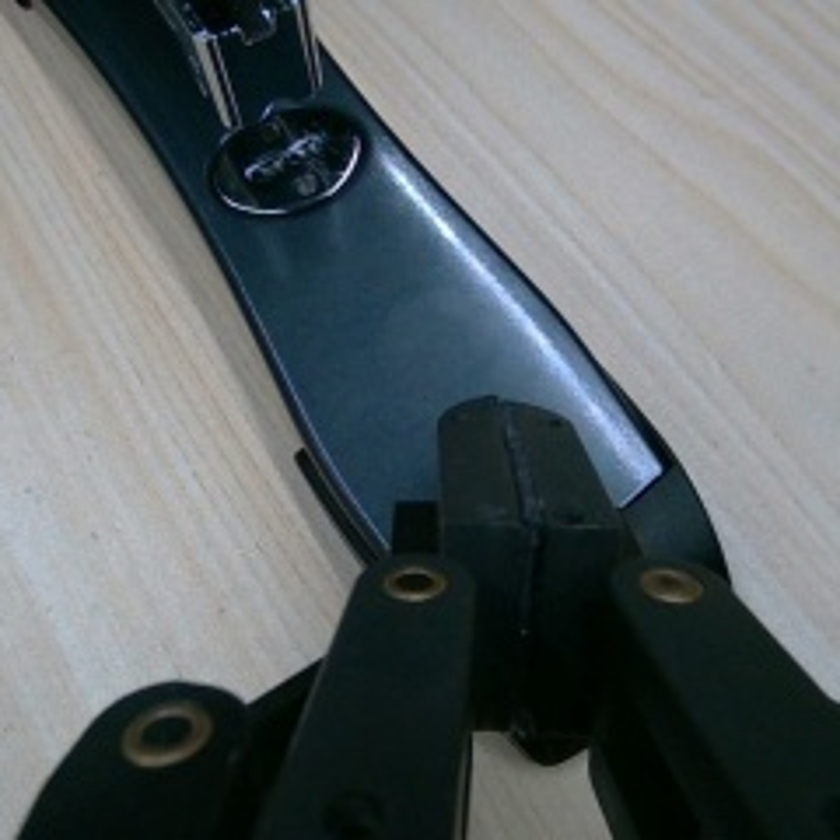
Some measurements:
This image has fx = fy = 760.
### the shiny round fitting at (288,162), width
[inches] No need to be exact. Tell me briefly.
About 1in, judging by the image.

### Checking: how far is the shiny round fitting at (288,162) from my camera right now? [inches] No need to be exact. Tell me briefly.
Roughly 5in.

